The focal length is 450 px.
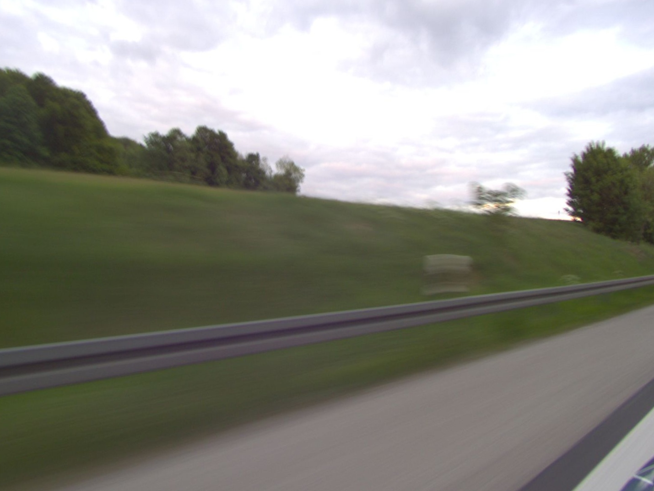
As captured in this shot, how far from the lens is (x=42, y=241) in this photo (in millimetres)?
6440

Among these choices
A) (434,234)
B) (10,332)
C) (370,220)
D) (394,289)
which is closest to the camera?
(10,332)

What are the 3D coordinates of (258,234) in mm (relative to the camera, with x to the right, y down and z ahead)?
(-1592, -240, 10375)

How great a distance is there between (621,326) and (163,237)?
9.31 metres

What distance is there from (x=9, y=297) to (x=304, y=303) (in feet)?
15.7

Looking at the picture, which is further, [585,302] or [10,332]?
[585,302]

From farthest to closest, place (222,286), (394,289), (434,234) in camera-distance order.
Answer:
(434,234), (394,289), (222,286)

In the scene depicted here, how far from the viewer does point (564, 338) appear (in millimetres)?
8319

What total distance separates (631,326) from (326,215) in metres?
7.89

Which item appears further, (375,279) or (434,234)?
(434,234)

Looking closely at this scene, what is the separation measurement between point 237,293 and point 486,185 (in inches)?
582

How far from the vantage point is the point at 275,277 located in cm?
914

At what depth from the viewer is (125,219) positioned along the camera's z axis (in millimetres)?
8209

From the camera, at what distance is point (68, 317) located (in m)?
5.81

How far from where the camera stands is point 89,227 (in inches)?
292

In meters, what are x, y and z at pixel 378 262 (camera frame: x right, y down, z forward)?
(1.30, 0.42, 11.82)

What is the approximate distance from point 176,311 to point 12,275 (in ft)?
7.55

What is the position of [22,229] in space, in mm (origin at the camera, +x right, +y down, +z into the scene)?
(-4607, -238, 6465)

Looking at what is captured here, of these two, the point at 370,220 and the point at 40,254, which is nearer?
the point at 40,254

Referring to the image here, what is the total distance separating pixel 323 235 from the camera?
12.1 meters

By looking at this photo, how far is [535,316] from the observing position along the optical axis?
995 centimetres

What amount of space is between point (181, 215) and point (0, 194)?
344cm

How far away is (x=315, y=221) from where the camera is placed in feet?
42.8
